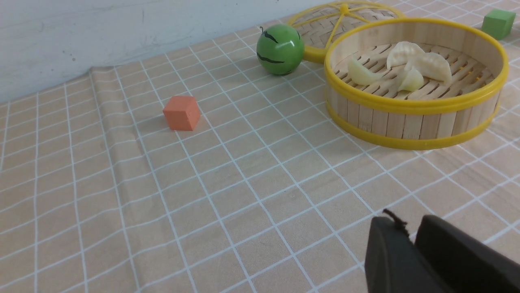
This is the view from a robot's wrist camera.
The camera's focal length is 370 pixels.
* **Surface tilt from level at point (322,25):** 12°
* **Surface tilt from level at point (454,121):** 90°
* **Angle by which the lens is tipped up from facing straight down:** 49°
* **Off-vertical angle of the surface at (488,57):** 8°
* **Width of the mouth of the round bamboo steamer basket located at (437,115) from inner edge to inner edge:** 20.1 centimetres
